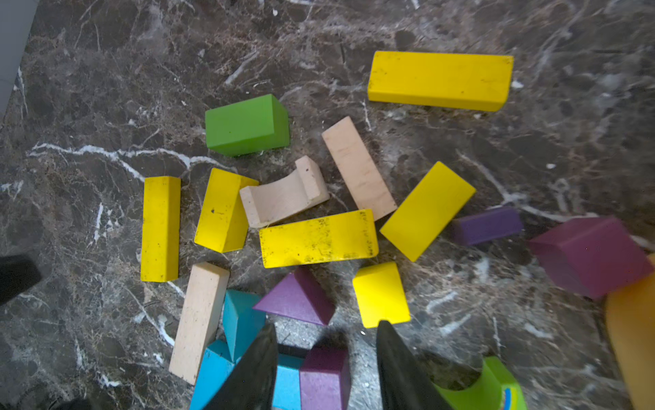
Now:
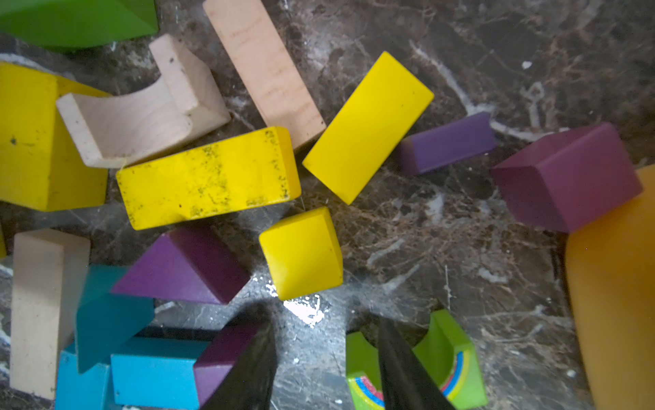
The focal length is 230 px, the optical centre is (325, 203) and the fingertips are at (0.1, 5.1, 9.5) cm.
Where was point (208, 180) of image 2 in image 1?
[319, 240]
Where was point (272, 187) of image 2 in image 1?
[362, 247]
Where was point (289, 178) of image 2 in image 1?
[374, 242]
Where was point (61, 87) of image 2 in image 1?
[242, 182]
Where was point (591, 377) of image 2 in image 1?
out of view
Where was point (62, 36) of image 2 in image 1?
[238, 149]
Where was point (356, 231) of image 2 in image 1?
[417, 282]
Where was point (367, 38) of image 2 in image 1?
[425, 148]
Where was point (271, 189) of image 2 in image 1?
[361, 249]
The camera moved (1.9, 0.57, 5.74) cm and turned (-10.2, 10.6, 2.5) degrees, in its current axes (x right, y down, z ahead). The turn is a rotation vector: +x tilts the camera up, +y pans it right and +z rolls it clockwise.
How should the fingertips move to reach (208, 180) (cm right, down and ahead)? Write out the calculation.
Match in image 1: (319, 240)
Lens distortion: small
Corrected for the turn = (319, 240) rotated by (10.2, -10.6, -2.5) degrees = (277, 200)
Disparity in x = 277 - 208 = 69 px
Pixels from centre = 277 - 325 = -48 px
Depth = (focal length × move right - pixels from centre × move ahead) / disparity = (230 × 1.9 - (-48) × 5.74) / 69 = (437 - (-275.52)) / 69 = 712.52 / 69 = 10.3 cm
Right of the camera = (x - centre x) × depth / focal length = (208 - 325) × 10.3 / 230 = -5.2 cm
Down from the camera = (y - centre y) × depth / focal length = (180 - 203) × 10.3 / 230 = -1.0 cm
Offset = (right, down, depth) - fingertips = (-5.2, -1.0, 10.3) - (0.1, 5.1, 9.5) = (-5.3, -6.1, 0.8) cm
Between the fingers? no
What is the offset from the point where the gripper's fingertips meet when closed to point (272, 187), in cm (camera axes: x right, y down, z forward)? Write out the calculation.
Match in image 1: (362, 247)
Lens distortion: small
Corrected for the turn = (362, 247) rotated by (10.2, -10.6, -2.5) degrees = (320, 204)
Disparity in x = 320 - 272 = 48 px
Pixels from centre = 320 - 325 = -5 px
Depth = (focal length × move right - pixels from centre × move ahead) / disparity = (230 × 1.9 - (-5) × 5.74) / 48 = (437 - (-28.7)) / 48 = 465.7 / 48 = 9.7 cm
Right of the camera = (x - centre x) × depth / focal length = (272 - 325) × 9.7 / 230 = -2.2 cm
Down from the camera = (y - centre y) × depth / focal length = (187 - 203) × 9.7 / 230 = -0.7 cm
Offset = (right, down, depth) - fingertips = (-2.2, -0.7, 9.7) - (0.1, 5.1, 9.5) = (-2.3, -5.8, 0.2) cm
Between the fingers? no
